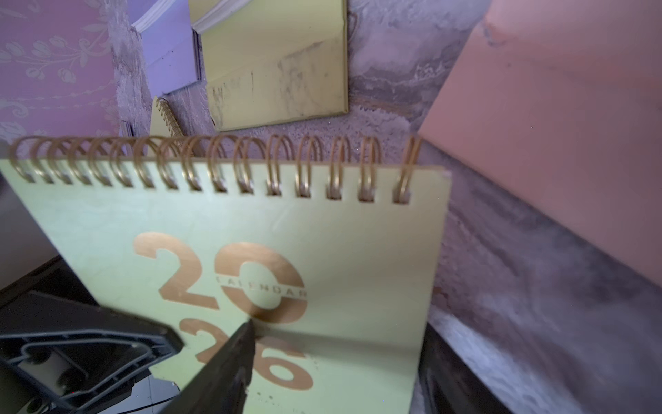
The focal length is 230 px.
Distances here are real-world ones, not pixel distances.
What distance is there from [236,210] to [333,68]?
3.51 inches

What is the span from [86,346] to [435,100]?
8.25 inches

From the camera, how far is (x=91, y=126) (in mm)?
494

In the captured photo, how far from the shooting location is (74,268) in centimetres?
10.6

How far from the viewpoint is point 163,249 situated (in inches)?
3.36

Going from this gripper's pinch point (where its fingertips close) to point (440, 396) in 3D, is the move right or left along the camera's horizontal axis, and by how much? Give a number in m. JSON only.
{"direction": "right", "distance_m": 0.032}

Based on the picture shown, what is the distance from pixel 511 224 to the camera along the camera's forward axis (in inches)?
3.39

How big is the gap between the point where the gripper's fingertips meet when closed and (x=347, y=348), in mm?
10

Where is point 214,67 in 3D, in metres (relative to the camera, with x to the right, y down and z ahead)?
(-0.098, -0.106, 0.195)

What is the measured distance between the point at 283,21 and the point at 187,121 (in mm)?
183

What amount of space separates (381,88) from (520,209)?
2.93 inches

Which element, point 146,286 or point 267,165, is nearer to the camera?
point 267,165

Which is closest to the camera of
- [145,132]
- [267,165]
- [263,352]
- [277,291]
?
[267,165]

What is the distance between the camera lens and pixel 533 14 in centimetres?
7.5

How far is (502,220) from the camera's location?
0.088 m

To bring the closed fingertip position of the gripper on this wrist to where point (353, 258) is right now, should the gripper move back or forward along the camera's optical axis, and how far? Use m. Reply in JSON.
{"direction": "back", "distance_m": 0.028}

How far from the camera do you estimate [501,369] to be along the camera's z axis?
0.312 feet

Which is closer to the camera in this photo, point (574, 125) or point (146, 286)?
point (574, 125)

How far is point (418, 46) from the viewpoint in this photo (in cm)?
9.8

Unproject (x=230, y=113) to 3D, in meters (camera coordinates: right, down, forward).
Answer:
(-0.083, -0.069, 0.192)

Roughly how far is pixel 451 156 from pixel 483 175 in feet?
0.046

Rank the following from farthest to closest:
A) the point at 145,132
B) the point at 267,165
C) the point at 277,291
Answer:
1. the point at 145,132
2. the point at 277,291
3. the point at 267,165

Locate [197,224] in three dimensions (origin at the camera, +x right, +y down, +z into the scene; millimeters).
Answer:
(-43, 6, 76)

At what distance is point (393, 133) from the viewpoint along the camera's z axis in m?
0.110

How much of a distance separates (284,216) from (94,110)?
676mm

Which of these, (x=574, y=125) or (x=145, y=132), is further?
(x=145, y=132)

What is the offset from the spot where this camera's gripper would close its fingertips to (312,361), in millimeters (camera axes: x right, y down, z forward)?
(-8, 10, 1)
